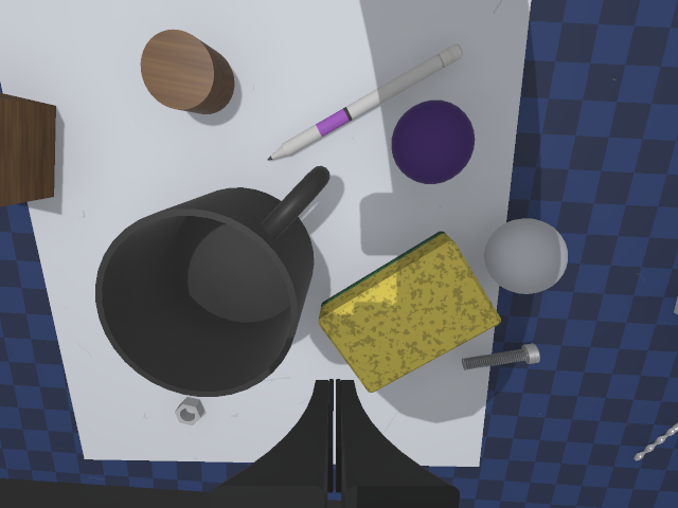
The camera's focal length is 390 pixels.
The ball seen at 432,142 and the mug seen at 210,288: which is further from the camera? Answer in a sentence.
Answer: Of the pair the ball seen at 432,142 and the mug seen at 210,288, the one farther out is the mug.
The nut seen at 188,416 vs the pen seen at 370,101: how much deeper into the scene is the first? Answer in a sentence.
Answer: Measured from the camera, the nut seen at 188,416 sits behind the pen seen at 370,101 by 6.5 cm.
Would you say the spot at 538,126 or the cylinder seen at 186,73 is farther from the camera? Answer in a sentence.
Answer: When the spot at 538,126 and the cylinder seen at 186,73 are compared by camera distance, the farther is the spot at 538,126.
